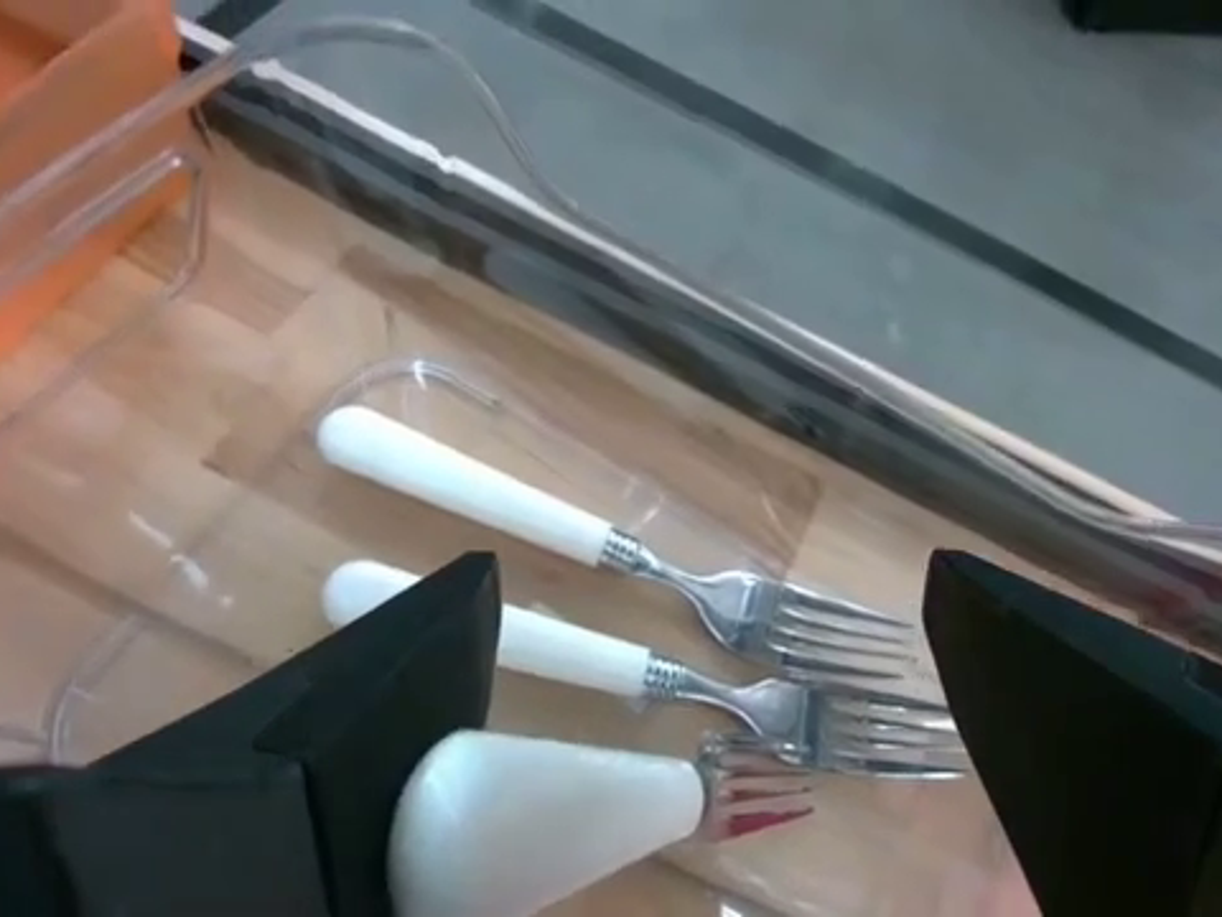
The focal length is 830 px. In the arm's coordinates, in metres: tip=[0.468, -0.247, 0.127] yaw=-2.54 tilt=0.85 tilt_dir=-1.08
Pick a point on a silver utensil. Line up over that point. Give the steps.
Silver utensil: at (793, 627)
Going straight down, the gripper lands at: (634, 741)
Error right in the picture ≈ 0.045 m
Error up in the picture ≈ 0.032 m
Picture right, in the arm's axes = (cos(yaw), sin(yaw)) = (cos(-2.54), sin(-2.54)) = (-0.824, -0.566)
Picture up, in the arm's axes = (-sin(yaw), cos(yaw)) = (0.566, -0.824)
Move = error right × picture right + error up × picture up = 0.045 × (-0.824, -0.566) + 0.032 × (0.566, -0.824) = (-0.019, -0.052) m
Goal = tip + move = (0.468, -0.247) + (-0.019, -0.052) = (0.449, -0.299) m
Distance to move = √((-0.019)² + (-0.052)²) = 0.055 m
Already lined up (within 0.02 m)? 0.055 ≥ 0.02, so no
